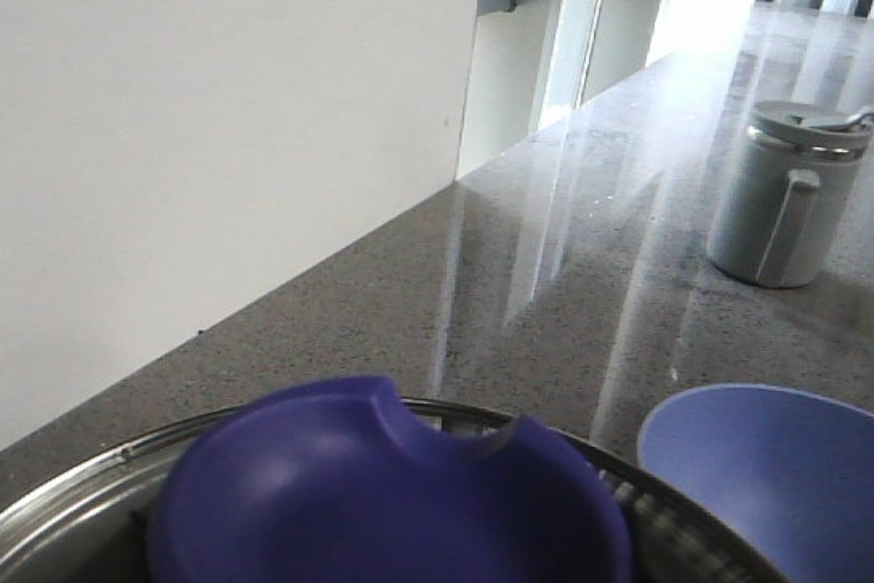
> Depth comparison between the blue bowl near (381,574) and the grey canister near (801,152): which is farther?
The grey canister
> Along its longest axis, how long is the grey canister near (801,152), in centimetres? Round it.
14 cm
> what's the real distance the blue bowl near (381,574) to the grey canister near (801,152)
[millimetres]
556 mm
